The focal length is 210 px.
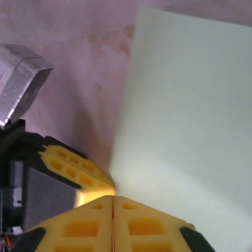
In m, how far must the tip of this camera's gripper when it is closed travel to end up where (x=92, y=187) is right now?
0.05

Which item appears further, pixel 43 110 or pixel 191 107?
pixel 43 110

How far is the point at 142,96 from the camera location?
13.4cm

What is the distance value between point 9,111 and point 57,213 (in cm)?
7.2

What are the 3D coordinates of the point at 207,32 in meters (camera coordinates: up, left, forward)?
(0.046, -0.040, 0.104)

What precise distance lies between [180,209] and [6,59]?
0.13m

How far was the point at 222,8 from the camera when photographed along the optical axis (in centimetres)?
9.8

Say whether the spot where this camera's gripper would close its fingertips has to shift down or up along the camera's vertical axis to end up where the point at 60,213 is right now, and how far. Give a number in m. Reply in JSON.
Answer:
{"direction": "down", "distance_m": 0.021}

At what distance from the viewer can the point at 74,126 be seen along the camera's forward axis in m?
0.18

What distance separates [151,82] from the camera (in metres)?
0.13

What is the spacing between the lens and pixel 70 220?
6.8 cm

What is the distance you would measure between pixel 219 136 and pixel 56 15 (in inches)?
6.56

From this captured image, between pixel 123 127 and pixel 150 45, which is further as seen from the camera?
pixel 123 127

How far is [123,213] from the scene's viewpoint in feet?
0.24

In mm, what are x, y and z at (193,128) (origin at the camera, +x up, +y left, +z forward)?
(-1, -37, 116)

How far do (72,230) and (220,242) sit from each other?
0.293 feet

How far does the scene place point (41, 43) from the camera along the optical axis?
0.20 meters

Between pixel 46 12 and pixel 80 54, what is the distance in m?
0.07

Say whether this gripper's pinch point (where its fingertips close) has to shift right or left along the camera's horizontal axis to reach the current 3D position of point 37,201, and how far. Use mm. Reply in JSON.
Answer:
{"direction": "left", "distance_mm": 52}

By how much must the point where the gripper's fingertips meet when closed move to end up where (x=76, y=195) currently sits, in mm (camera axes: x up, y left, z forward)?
(-8, 26, 37)

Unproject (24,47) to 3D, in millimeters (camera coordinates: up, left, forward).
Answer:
(49, 63, 124)

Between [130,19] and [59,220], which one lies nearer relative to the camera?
[59,220]

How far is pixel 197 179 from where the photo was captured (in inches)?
4.66

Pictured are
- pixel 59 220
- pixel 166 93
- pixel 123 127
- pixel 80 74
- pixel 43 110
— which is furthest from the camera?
pixel 43 110

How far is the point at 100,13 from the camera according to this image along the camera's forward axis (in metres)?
0.15

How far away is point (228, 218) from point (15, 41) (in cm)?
27.3

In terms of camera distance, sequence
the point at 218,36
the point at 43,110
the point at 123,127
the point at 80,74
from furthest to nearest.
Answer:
1. the point at 43,110
2. the point at 80,74
3. the point at 123,127
4. the point at 218,36
